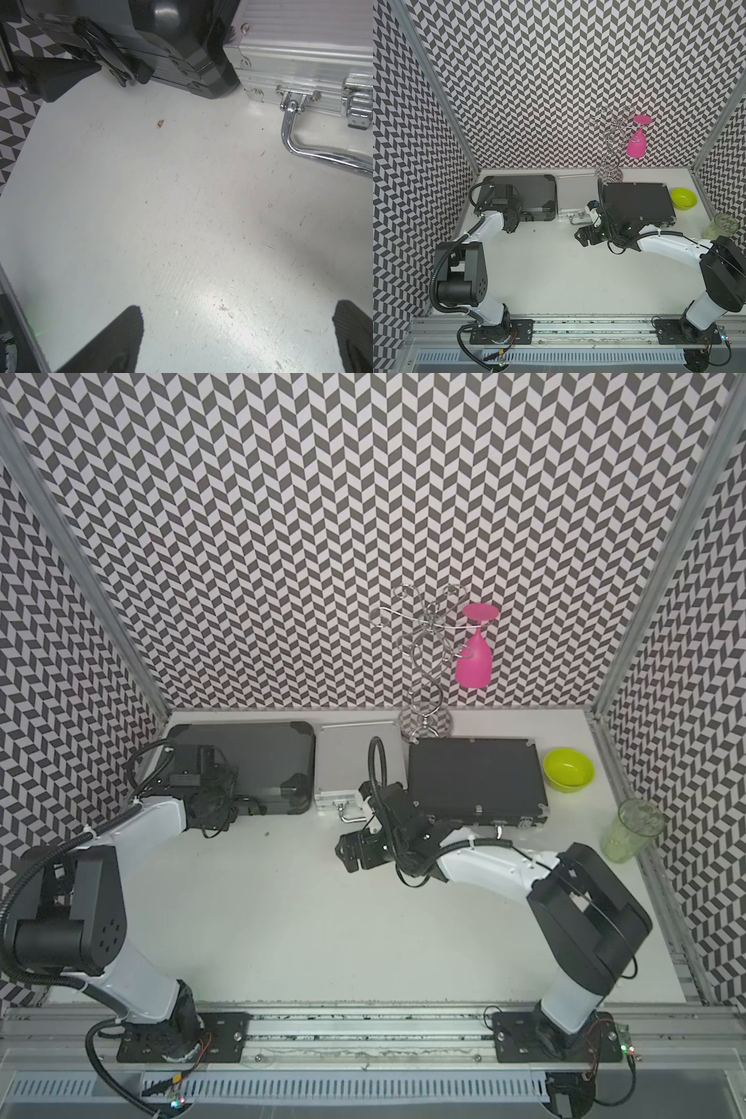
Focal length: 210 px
Query: Determine the left-right offset of the handle at 364,162 from the fingertips. Answer in cm. Tell me briefly.
Result: Just about 10.2 cm to the right.
Query: how far is the handle at 364,162 in front of gripper along the direction its pointing
Answer in cm. Tell me briefly.
Result: 8.3 cm ahead.
Query: Tell me whether the hand should shift up or down, as the wrist camera sees it, to point at the handle at 364,162. Tell me briefly.
Result: That's a move up.
